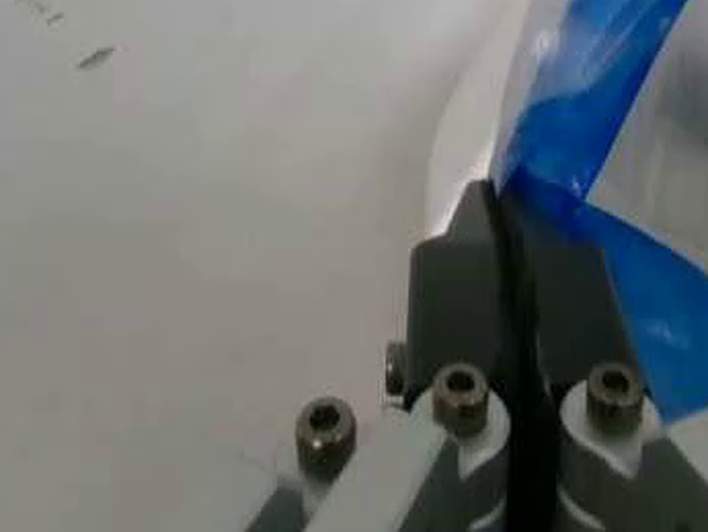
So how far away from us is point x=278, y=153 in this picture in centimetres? 26.5
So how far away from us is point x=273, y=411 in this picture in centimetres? 30.7
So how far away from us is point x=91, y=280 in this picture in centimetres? 27.0
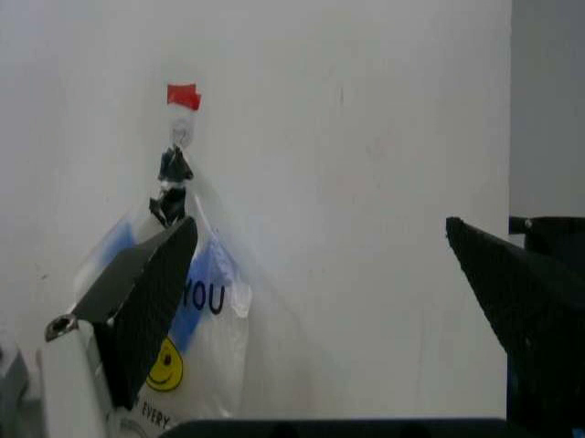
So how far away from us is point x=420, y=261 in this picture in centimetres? 43.9
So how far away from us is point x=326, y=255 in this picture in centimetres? 45.5
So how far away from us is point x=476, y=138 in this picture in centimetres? 43.6
